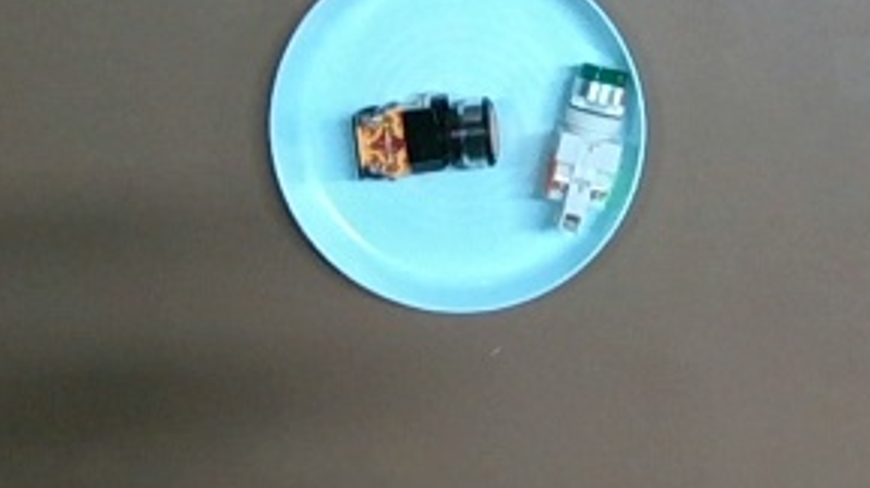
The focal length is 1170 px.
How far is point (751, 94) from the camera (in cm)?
59.5
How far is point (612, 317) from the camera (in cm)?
61.2
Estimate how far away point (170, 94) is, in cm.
58.2
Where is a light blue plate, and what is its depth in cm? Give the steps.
Position in the image: (468, 19)
Edges: (272, 128), (642, 128)
Apparent span = 642 − 272 = 370 px
Real span ≈ 18.3 cm
Distance from the camera = focal length × real span ÷ apparent span = 1170 × 18.3 ÷ 370 = 57.9 cm
